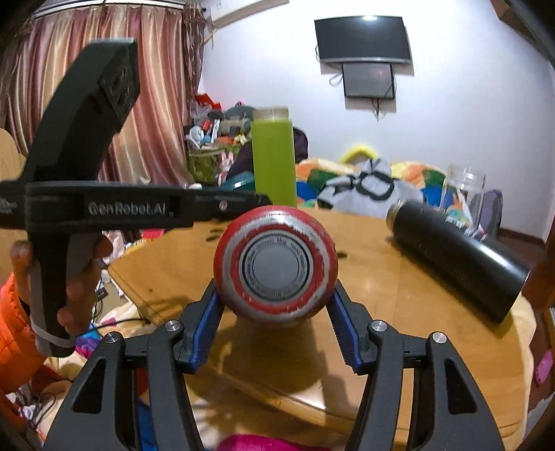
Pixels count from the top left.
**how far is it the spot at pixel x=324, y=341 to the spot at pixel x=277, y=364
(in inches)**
1.6 inches

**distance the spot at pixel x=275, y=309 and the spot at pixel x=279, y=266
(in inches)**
0.7 inches

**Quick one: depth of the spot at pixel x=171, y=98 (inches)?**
64.8 inches

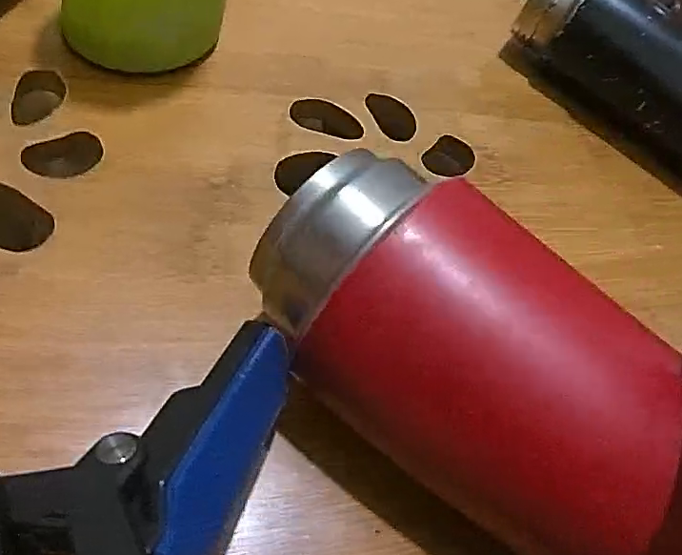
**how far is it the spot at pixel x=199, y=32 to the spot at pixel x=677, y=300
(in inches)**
8.3 inches

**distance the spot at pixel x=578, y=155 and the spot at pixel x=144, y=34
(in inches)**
7.4 inches

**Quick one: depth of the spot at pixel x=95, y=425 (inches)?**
5.1 inches

